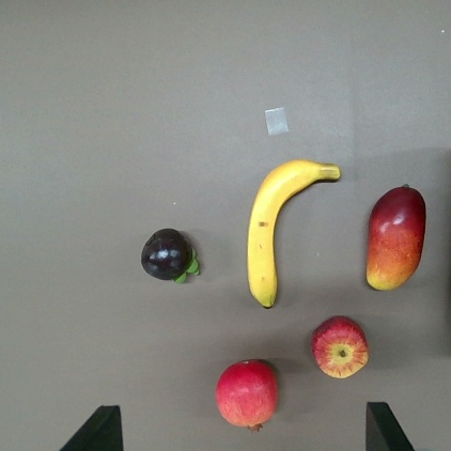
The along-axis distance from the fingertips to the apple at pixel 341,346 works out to 31 centimeters.
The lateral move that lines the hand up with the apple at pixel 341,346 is 9 centimeters to the right.
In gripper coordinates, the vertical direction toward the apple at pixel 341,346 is down.
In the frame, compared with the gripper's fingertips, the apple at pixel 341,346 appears higher.
